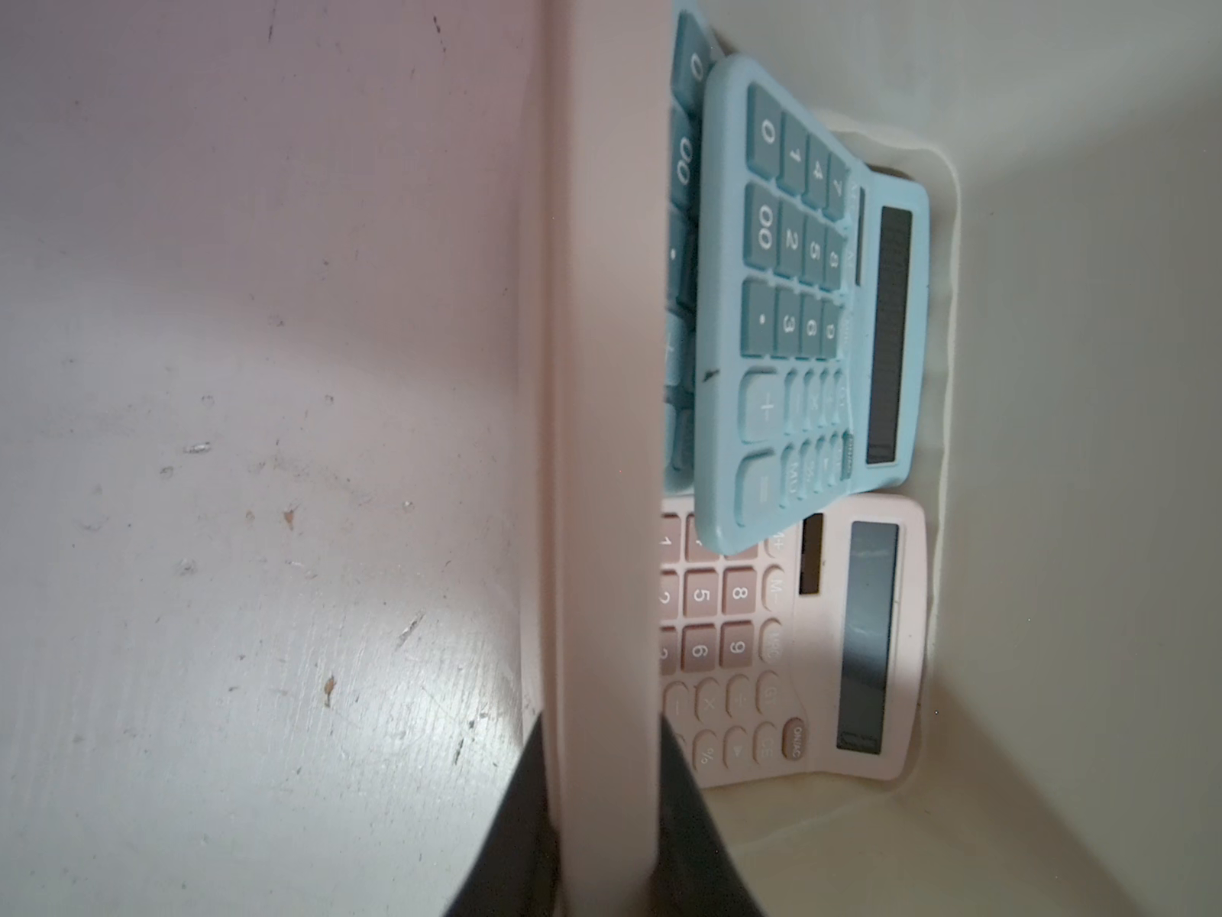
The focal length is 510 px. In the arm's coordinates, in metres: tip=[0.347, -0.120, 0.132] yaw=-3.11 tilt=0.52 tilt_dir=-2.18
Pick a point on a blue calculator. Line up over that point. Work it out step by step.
Blue calculator: at (809, 293)
Where the gripper would land: (506, 565)
Offset right in the picture ≈ 0.075 m
Offset up in the picture ≈ 0.089 m
Picture right, in the arm's axes = (cos(yaw), sin(yaw)) = (cos(-3.11), sin(-3.11)) = (-1.000, -0.032)
Picture up, in the arm's axes = (-sin(yaw), cos(yaw)) = (0.032, -1.000)
Move = offset right * picture right + offset up * picture up = 0.075 * (-1.000, -0.032) + 0.089 * (0.032, -1.000) = (-0.072, -0.091) m
Target = tip + move = (0.347, -0.120) + (-0.072, -0.091) = (0.275, -0.211) m
Length of the move = sqrt((-0.072)^2 + (-0.091)^2) = 0.116 m
Already lined up (within 0.02 m)? 0.116 >= 0.02, so no
